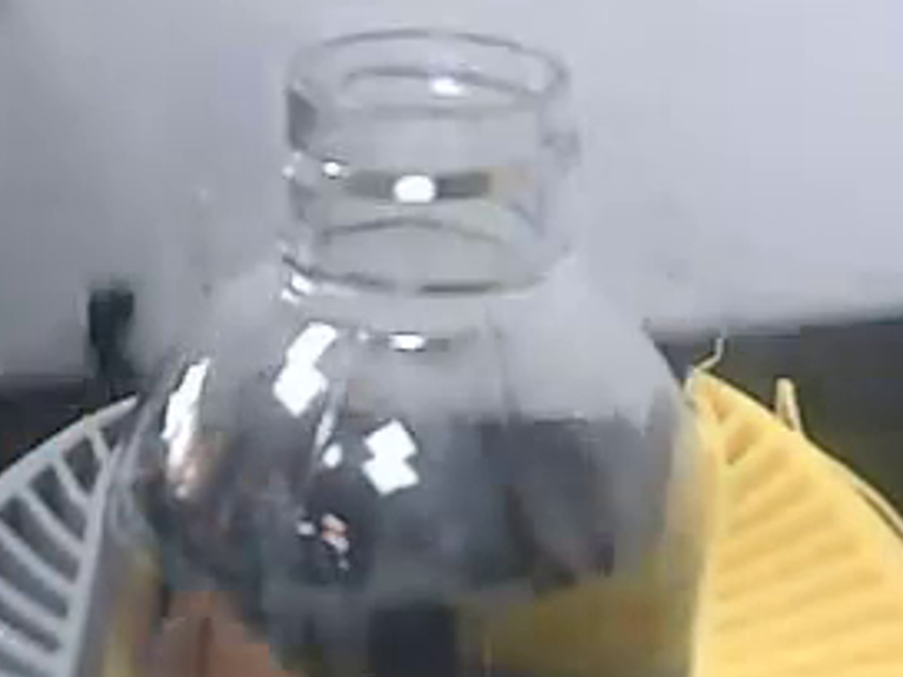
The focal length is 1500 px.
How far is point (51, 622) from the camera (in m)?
0.097
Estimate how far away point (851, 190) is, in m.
0.880
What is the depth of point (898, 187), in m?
0.855
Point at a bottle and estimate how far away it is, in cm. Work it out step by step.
Location: (410, 499)
Endpoints: (115, 483), (701, 527)
Apparent span = sqrt((701 - 115)^2 + (527 - 483)^2) = 588 px
True span ≈ 4.2 cm
Distance = focal length * true span / apparent span = 1500 * 4.2 / 588 = 10.7 cm
